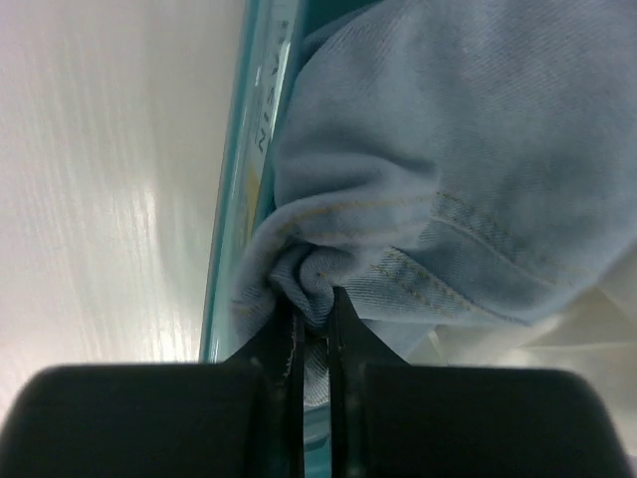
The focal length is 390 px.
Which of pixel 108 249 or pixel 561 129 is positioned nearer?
pixel 561 129

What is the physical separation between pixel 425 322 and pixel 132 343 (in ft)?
0.520

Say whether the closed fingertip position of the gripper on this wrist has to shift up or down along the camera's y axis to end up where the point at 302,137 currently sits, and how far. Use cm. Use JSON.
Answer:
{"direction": "up", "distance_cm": 5.7}

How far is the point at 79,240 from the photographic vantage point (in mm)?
178

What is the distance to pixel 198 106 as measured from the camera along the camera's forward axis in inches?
6.77

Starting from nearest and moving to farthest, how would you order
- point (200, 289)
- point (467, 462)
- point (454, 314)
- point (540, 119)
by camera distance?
1. point (467, 462)
2. point (540, 119)
3. point (454, 314)
4. point (200, 289)

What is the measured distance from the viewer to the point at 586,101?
15.1 centimetres

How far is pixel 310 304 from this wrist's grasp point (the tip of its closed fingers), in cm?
3.5

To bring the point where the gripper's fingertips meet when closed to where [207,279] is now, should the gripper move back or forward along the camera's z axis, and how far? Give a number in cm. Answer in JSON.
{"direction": "forward", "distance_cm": 4.9}

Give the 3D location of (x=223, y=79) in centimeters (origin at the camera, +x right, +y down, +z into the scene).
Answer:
(-4.4, -7.2, 17.1)

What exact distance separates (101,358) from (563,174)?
245 millimetres

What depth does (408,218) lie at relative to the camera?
5.86 inches

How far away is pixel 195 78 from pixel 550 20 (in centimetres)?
14.1

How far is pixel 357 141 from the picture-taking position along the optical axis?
0.141 meters

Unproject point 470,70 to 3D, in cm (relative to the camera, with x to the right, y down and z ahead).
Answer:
(5.5, -6.4, 14.4)

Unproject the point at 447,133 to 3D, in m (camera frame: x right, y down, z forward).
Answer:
(0.049, -0.043, 0.153)

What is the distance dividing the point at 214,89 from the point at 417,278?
4.78 inches

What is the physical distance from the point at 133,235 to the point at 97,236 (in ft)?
0.052

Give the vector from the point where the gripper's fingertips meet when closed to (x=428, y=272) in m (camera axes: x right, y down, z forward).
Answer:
(0.048, -0.007, 0.019)

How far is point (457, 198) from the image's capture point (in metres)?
0.163

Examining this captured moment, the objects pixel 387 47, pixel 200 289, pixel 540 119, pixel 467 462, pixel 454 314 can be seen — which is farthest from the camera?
pixel 200 289

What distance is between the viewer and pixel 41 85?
0.146 metres

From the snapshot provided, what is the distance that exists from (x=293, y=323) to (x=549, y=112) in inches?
5.16

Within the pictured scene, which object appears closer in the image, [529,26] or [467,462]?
[467,462]

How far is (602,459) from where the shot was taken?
0.030 meters

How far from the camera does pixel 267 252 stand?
11.7cm

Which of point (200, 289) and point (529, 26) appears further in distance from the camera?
point (200, 289)
